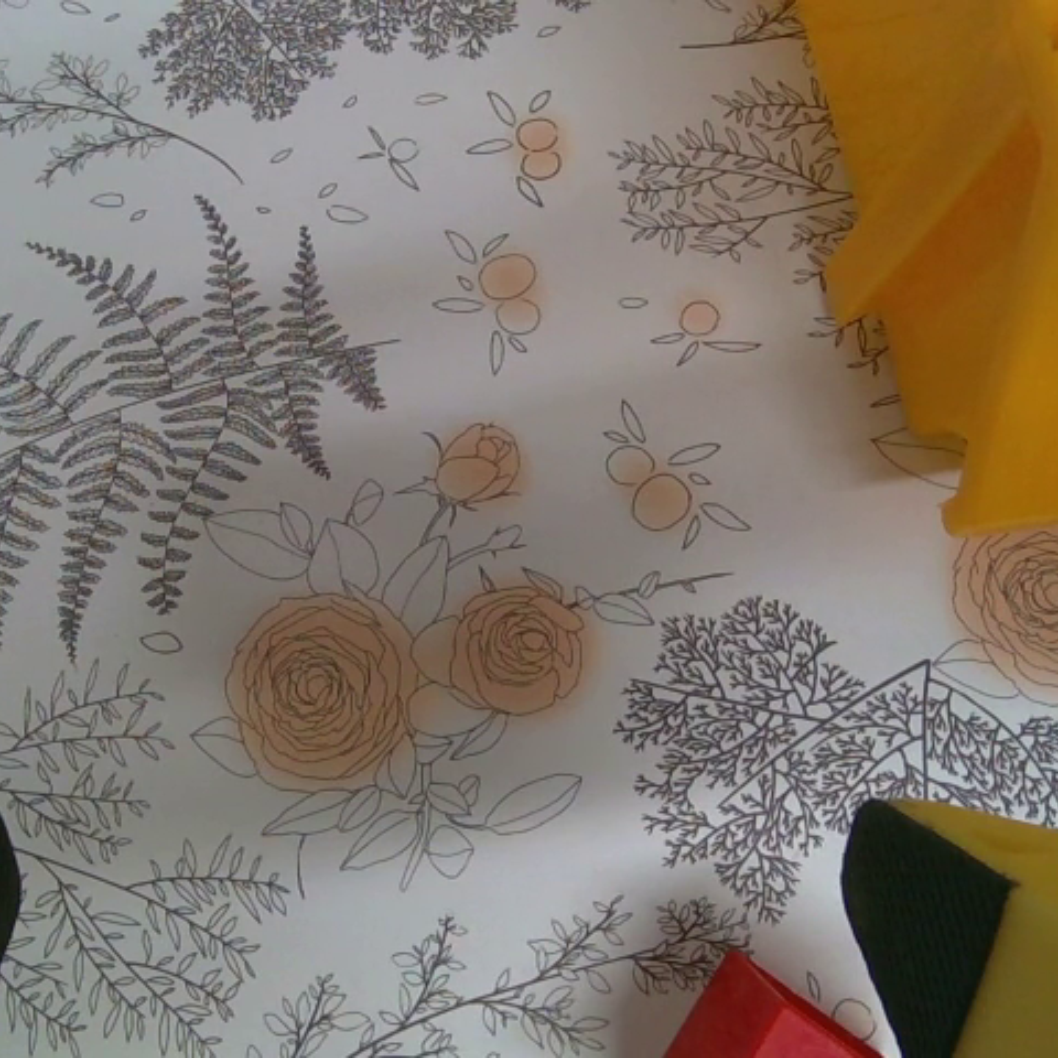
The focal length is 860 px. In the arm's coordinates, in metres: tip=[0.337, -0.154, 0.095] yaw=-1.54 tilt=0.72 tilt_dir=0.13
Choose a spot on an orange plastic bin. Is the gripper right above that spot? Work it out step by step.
Orange plastic bin: pixel (999, 245)
Where the gripper would land: (460, 805)
Offset right in the picture ≈ 0.087 m
Offset up in the picture ≈ 0.083 m
Picture right, in the arm's axes = (cos(yaw), sin(yaw)) = (cos(-1.54), sin(-1.54)) = (0.031, -1.000)
Picture up, in the arm's axes = (-sin(yaw), cos(yaw)) = (1.000, 0.031)
Move = offset right * picture right + offset up * picture up = 0.087 * (0.031, -1.000) + 0.083 * (1.000, 0.031) = (0.086, -0.084) m
Goal = tip + move = (0.337, -0.154) + (0.086, -0.084) = (0.423, -0.238) m
Length of the move = sqrt(0.086^2 + (-0.084)^2) = 0.120 m
Lined up (within 0.02 m)? 0.120 >= 0.02, so no
